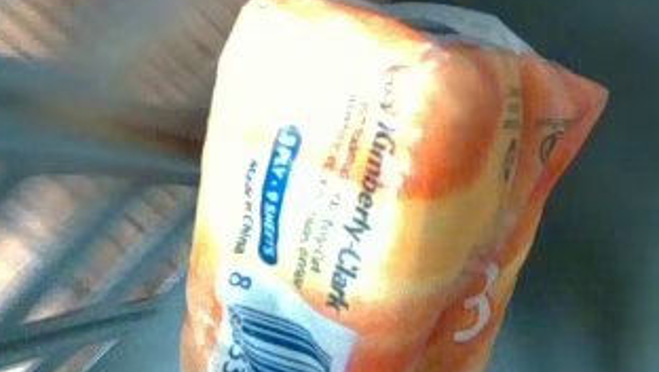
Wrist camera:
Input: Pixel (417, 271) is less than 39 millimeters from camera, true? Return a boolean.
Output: False
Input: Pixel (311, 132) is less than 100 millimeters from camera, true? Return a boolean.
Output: True
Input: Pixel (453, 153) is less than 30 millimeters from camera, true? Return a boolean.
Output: False
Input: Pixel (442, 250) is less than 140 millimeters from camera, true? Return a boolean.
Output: True
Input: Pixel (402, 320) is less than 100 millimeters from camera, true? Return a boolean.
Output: True
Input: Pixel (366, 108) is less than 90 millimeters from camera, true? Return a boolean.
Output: True
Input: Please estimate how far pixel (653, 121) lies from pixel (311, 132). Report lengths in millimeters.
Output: 102 millimeters.
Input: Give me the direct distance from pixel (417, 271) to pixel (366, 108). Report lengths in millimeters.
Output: 16 millimeters.
